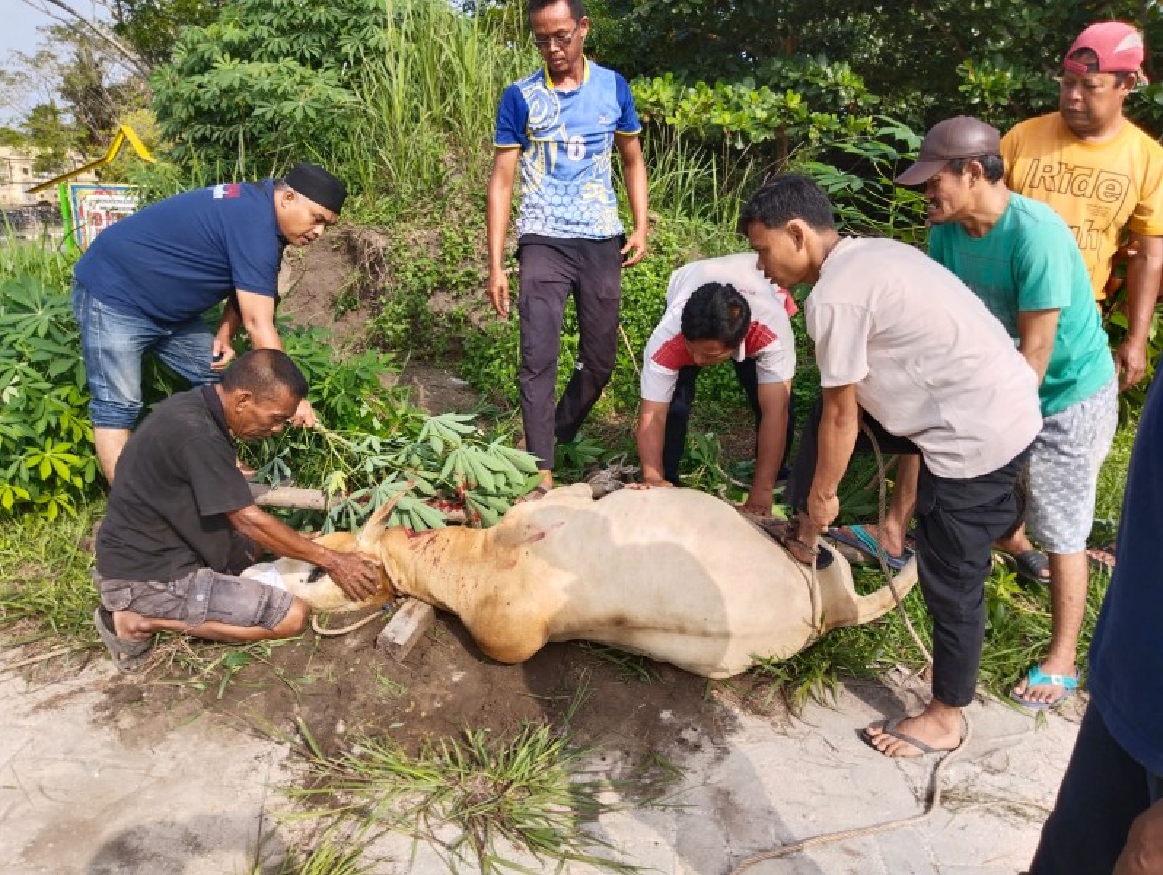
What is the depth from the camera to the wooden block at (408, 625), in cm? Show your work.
Edges: (425, 603), (386, 654)
Real size across the line of sight ≈ 24.0 cm
Size in pixels = √((425 − 386)² + (654 − 603)²) = 64 px
Focal length ≈ 880 px
Distance = focal length × real size ÷ size in pixels = 880 × 24.0 ÷ 64 = 330.0 cm
